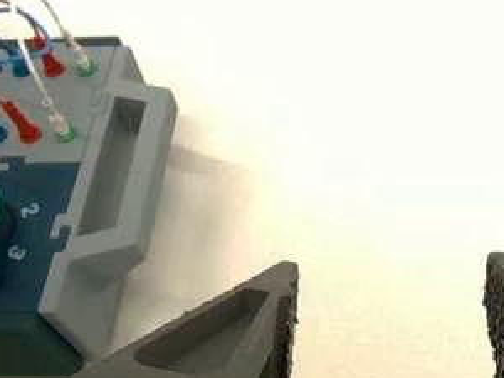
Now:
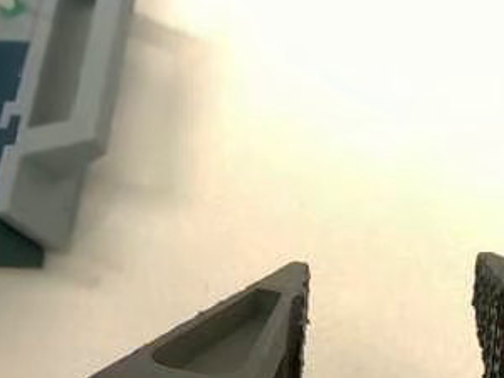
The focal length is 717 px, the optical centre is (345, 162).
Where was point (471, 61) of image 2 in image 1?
[483, 173]
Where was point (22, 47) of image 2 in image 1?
[74, 167]
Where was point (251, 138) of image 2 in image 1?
[279, 251]
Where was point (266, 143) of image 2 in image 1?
[294, 255]
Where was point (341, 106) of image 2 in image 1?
[364, 219]
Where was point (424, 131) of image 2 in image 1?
[442, 239]
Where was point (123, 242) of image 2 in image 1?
hidden
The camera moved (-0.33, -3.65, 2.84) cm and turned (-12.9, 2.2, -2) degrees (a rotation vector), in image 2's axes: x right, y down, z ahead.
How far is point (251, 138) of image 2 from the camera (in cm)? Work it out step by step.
In image 1: (279, 251)
Lens distortion: small
With the camera's turn undone = (279, 251) rotated by (12.9, -2.2, 2) degrees = (251, 86)
Shift in y = 86 - 138 = -52 px
Pixels from centre = 86 - 162 = -76 px
Depth = (focal length · move down - pixels from centre · move ahead) / shift = (717 · (-3.65) - (-76) · 2.84) / (-52) = (-2617.05 - (-215.84)) / (-52) = -2401.21 / (-52) = 46.2 cm
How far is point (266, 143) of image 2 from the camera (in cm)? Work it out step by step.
In image 1: (294, 255)
Lens distortion: small
With the camera's turn undone = (294, 255) rotated by (12.9, -2.2, 2) degrees = (266, 91)
Shift in y = 91 - 143 = -52 px
Pixels from centre = 91 - 162 = -71 px
Depth = (focal length · move down - pixels from centre · move ahead) / shift = (717 · (-3.65) - (-71) · 2.84) / (-52) = (-2617.05 - (-201.64)) / (-52) = -2415.41 / (-52) = 46.5 cm
